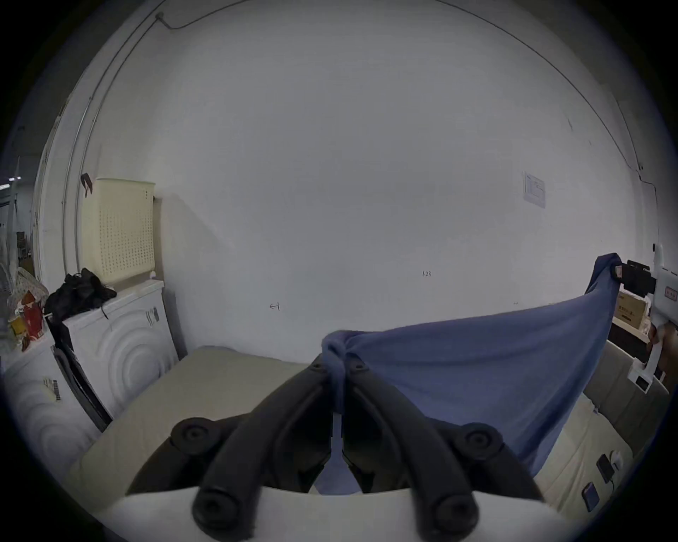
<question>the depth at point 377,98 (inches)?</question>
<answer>25.3 in</answer>
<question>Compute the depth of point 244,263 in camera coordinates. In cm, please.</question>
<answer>81.6 cm</answer>
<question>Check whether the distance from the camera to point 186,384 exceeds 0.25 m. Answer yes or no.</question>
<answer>Yes</answer>
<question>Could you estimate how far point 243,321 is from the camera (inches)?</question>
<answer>34.3 in</answer>
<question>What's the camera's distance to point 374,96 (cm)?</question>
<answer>64.2 cm</answer>
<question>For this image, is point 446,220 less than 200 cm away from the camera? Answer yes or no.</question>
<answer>Yes</answer>
